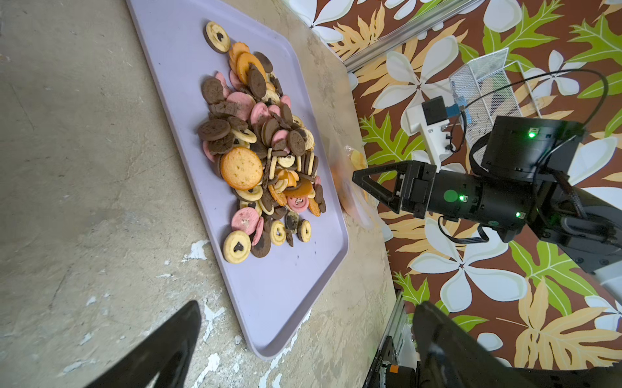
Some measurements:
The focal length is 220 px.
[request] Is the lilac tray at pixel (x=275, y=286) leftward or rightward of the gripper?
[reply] The lilac tray at pixel (x=275, y=286)? left.
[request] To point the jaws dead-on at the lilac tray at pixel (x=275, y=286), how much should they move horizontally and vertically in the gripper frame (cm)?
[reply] Move the gripper 4.1 centimetres left and 12.5 centimetres down.
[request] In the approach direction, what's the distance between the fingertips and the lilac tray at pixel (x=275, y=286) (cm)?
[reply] Roughly 12.3 centimetres.
